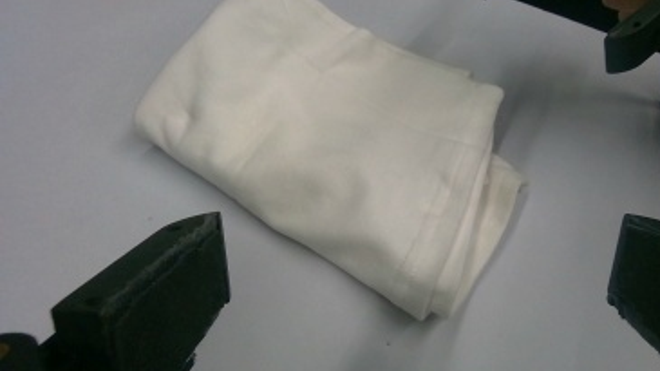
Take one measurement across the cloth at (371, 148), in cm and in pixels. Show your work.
Actual span ≈ 19.3 cm
Endpoints: (192, 36), (501, 230)
Span in the image = √((501 − 192)² + (230 − 36)²) = 365 px
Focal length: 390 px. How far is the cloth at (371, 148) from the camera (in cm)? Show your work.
Distance = focal length × actual span ÷ span in the image = 390 × 19.3 ÷ 365 = 20.6 cm
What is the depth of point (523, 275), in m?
0.204
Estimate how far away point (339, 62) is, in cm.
23.7
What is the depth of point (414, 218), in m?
0.181
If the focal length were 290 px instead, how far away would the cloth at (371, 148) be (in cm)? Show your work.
Distance = focal length × actual span ÷ span in the image = 290 × 19.3 ÷ 365 = 15.3 cm
